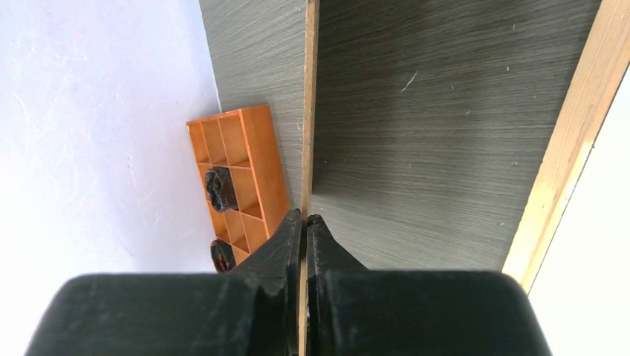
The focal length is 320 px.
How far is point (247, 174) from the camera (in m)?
0.535
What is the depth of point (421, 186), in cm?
31.3
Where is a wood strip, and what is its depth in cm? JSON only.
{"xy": [602, 64], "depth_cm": 17.9}
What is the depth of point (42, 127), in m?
0.523
